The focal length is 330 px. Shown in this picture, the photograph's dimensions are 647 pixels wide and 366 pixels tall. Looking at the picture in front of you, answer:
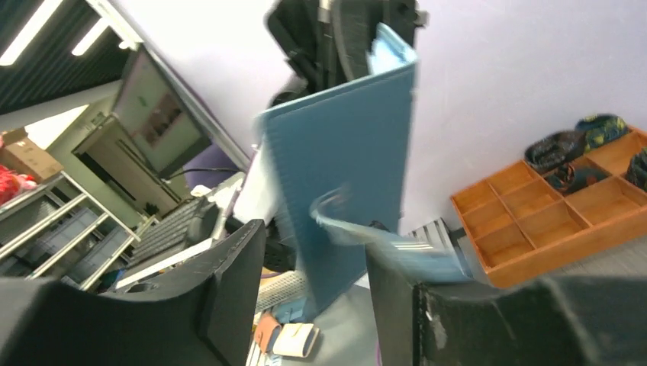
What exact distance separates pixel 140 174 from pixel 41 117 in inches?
47.82

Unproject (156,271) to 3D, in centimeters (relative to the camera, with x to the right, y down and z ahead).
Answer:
(-34.9, 18.0, 70.4)

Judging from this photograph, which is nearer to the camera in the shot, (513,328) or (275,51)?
(513,328)

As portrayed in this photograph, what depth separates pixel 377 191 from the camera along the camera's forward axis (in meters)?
0.170

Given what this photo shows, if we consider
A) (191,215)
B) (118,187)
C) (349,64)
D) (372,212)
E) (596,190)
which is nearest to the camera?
(372,212)

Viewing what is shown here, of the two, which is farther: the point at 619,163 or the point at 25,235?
the point at 25,235

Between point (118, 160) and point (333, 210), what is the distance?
497.7cm

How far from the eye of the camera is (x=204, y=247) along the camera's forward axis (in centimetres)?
59.8

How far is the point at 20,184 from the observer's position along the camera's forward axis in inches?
122.67

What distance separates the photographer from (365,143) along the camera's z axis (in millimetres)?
153

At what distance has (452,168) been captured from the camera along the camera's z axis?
2.460ft

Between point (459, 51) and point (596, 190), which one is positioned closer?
point (596, 190)

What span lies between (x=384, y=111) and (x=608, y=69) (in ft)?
2.384

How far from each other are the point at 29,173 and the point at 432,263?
4.305 meters

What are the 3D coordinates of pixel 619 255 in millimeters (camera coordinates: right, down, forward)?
(452, 102, 491)

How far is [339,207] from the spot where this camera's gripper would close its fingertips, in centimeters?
1.8

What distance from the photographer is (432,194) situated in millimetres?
787

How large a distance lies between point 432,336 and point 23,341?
58 mm

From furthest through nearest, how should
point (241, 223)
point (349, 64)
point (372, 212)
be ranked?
point (241, 223), point (349, 64), point (372, 212)

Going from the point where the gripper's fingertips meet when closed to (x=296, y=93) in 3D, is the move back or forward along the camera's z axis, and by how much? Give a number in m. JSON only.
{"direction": "forward", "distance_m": 0.188}

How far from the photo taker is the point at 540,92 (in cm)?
65.3

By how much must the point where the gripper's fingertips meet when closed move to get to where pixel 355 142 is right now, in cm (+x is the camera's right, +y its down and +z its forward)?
(2.0, -3.8, 0.0)

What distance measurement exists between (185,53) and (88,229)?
364.9 cm

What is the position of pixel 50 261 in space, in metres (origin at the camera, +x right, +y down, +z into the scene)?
(-2.553, 0.705, 3.102)

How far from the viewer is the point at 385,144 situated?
161 millimetres

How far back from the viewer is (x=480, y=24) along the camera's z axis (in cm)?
60.5

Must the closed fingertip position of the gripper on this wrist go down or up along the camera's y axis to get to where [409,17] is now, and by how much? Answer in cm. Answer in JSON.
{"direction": "up", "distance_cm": 13.2}
